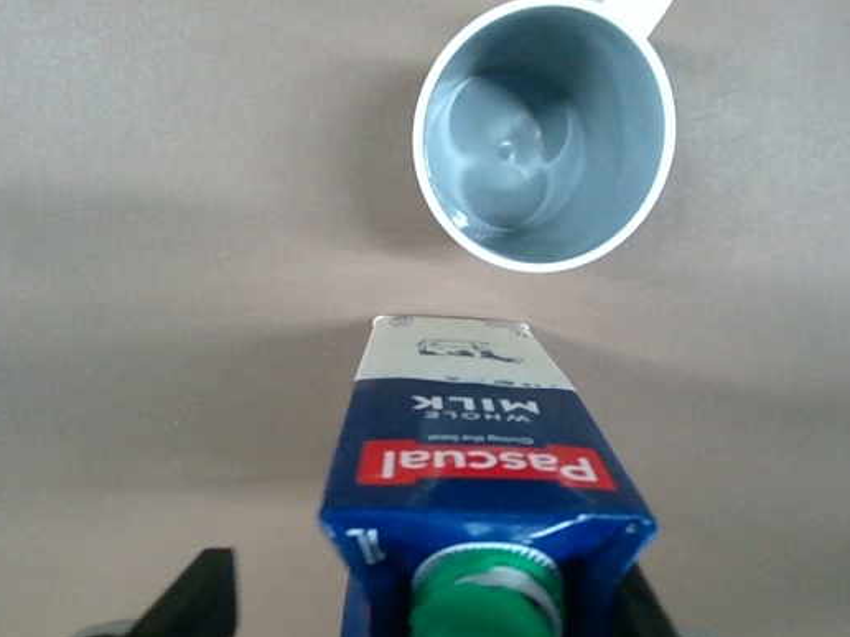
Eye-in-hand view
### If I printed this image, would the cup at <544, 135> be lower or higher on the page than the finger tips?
higher

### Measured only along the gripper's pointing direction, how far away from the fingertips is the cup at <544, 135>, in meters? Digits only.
0.137

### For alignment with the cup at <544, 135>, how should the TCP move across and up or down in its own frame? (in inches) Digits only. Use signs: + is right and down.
+1.9, -5.8

